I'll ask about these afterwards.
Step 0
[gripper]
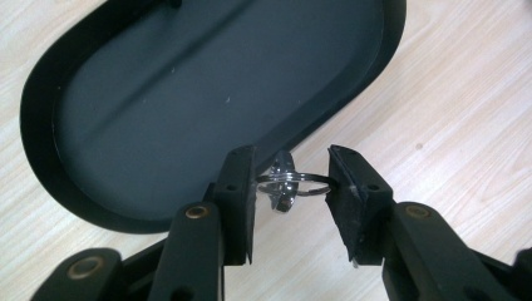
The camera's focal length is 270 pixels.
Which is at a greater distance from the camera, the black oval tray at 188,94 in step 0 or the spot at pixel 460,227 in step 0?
The spot at pixel 460,227 in step 0.
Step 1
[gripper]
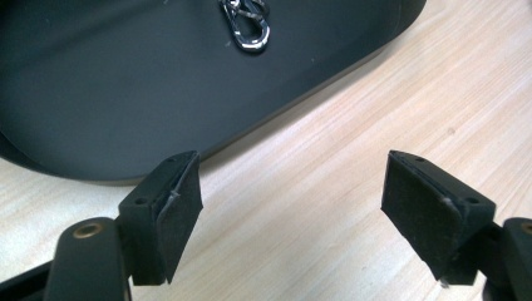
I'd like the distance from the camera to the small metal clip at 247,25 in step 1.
184 mm.
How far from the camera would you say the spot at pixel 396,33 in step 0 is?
214 mm.
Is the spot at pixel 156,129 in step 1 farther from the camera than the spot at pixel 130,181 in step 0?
No.
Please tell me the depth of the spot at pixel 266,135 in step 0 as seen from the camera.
224 mm.
